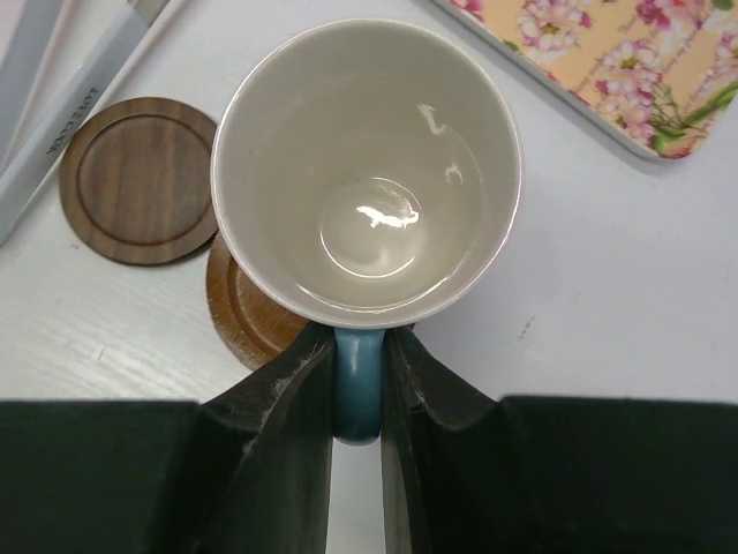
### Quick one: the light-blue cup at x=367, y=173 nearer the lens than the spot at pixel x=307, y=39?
nope

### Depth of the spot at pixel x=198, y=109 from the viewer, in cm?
24.1

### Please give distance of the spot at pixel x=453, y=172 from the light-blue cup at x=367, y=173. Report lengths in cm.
3.1

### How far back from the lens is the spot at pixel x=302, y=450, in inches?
3.4

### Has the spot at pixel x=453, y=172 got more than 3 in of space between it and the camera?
yep

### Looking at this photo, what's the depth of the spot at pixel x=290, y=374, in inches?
3.7

